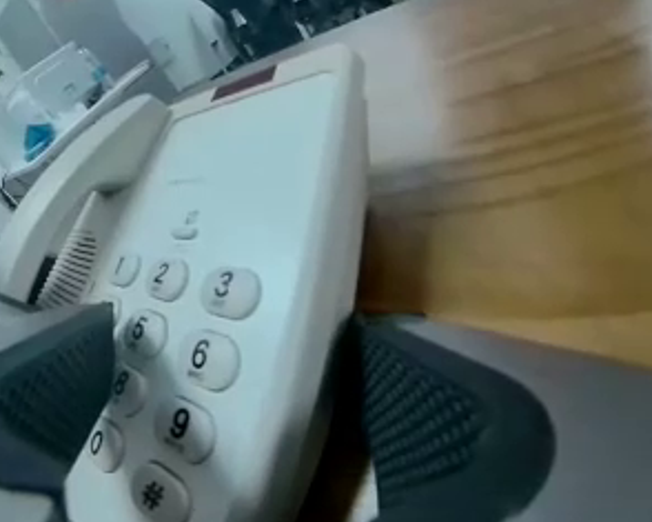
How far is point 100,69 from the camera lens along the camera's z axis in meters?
0.895

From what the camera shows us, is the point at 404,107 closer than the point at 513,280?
No

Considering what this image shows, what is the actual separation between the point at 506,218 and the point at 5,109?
1.442 meters

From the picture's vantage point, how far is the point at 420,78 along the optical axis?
0.219 m

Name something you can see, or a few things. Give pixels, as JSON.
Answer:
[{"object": "desk telephone", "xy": [214, 340]}]

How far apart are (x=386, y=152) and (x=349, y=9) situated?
2659mm

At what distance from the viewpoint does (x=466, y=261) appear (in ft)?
0.446

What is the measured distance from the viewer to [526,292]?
0.119 metres

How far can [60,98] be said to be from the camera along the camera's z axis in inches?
33.18

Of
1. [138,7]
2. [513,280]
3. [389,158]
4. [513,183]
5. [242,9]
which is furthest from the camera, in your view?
[242,9]

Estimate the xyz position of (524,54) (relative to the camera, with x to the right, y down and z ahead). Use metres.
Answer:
(0.137, -0.119, 0.184)

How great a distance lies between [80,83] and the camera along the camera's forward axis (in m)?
0.895

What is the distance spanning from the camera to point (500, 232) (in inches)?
5.34

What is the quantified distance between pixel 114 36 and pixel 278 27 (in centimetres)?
153.5

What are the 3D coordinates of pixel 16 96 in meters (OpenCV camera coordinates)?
(-1.088, -0.515, 0.750)

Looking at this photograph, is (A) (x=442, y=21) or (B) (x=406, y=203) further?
(A) (x=442, y=21)

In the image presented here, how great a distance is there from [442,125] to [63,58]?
4.487ft

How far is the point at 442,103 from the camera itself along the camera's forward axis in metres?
0.194
